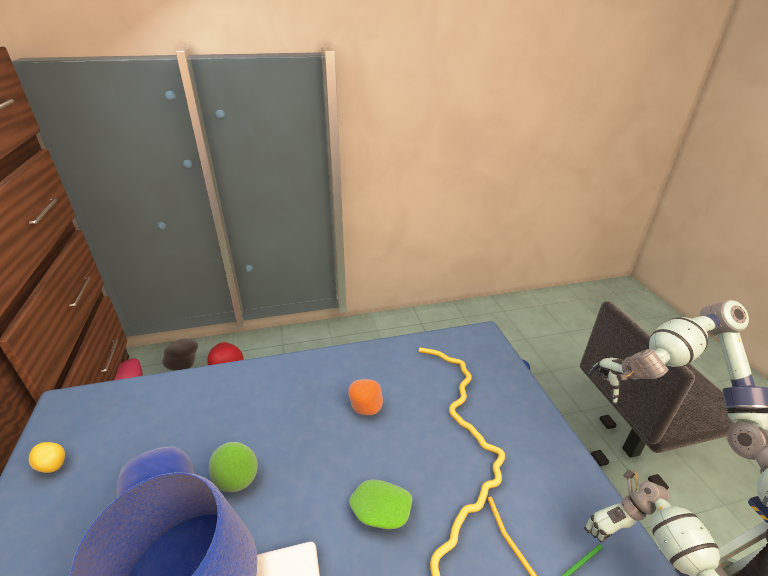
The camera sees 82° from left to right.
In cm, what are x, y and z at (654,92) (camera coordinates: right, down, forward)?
(182.4, -131.8, 299.0)

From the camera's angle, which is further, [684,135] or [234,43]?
[684,135]

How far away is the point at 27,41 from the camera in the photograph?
2050 mm

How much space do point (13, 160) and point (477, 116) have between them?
2.420 m

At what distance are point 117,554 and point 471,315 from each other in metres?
2.674

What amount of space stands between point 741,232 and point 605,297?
999 mm

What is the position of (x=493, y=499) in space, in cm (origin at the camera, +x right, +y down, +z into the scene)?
(36.1, 69.7, 146.2)

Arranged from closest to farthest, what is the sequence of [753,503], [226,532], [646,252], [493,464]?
[226,532] < [753,503] < [493,464] < [646,252]

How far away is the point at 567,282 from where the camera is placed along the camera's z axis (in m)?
3.784

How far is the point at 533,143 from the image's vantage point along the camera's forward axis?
297.8cm

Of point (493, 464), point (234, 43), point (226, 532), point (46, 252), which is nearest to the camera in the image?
point (226, 532)

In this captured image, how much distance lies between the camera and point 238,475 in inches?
55.99

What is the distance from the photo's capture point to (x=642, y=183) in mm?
3393

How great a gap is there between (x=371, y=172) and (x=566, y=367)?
1819 mm

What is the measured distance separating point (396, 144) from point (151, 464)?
7.045 feet

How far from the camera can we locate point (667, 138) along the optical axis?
3.222 m

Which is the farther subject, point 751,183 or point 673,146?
point 673,146

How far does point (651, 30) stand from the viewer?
2.749 metres

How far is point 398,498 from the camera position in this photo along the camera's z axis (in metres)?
1.405

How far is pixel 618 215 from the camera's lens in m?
3.511

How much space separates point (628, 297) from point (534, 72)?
6.565 feet

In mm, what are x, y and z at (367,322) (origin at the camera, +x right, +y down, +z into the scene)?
(-124, 260, 3336)
